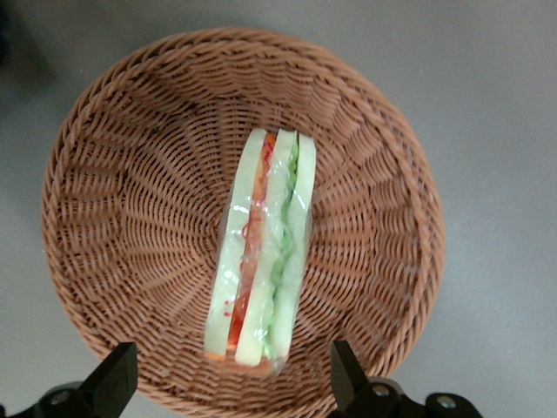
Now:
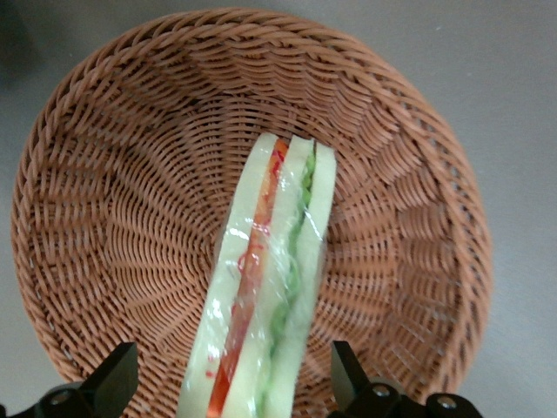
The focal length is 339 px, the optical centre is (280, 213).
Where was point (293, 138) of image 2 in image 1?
[280, 131]
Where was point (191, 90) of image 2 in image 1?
[190, 95]
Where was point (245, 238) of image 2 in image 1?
[246, 212]
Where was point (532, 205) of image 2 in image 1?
[479, 176]
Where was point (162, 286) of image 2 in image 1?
[173, 268]
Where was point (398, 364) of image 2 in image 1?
[377, 315]
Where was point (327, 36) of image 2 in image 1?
[302, 47]
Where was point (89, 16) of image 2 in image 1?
[96, 36]
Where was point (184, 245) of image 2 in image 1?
[191, 229]
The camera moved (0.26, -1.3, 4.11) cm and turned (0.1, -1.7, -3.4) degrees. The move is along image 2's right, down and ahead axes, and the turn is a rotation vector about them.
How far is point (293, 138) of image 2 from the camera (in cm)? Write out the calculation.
Match in image 1: (280, 131)
Lens distortion: small
With the camera's turn undone = (280, 131) rotated by (-0.1, 1.7, 3.4) degrees = (295, 132)
Disparity in y = 132 − 138 = -6 px, too small to triangulate
Depth by eye ≈ 19.8 cm
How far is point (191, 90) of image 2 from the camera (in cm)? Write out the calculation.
Match in image 1: (190, 95)
Lens distortion: small
With the camera's turn undone = (190, 95) rotated by (-0.1, 1.7, 3.4) degrees = (208, 92)
Disparity in x = 208 − 191 = 17 px
Pixels from centre = 208 − 280 = -72 px
Depth = (focal length × move right − pixels from centre × move ahead) ÷ disparity = (339 × 0.26 − (-72) × 4.11) ÷ 17 = (88.14 − (-295.92)) ÷ 17 = 384.06 ÷ 17 = 22.6 cm
